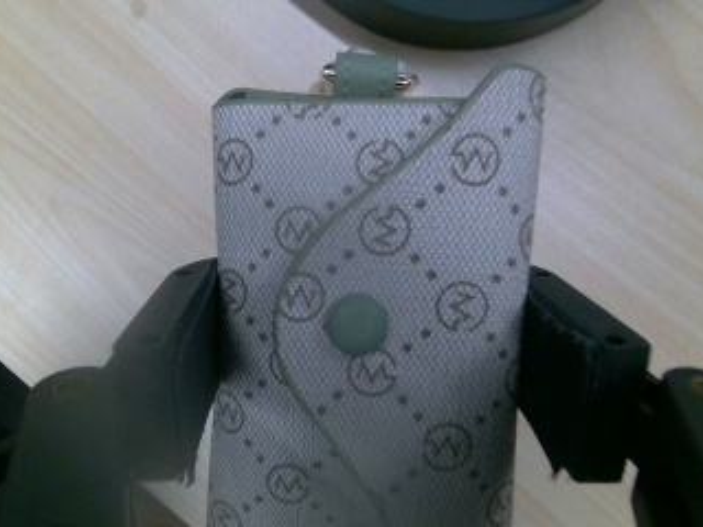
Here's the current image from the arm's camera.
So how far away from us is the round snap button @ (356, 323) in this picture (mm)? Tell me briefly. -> Estimated at 77 millimeters.
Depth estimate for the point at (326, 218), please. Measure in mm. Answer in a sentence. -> The depth is 77 millimeters.
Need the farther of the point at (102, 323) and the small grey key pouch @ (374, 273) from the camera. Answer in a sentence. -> That's the point at (102, 323).
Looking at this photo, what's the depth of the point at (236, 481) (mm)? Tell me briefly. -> About 84 millimeters.
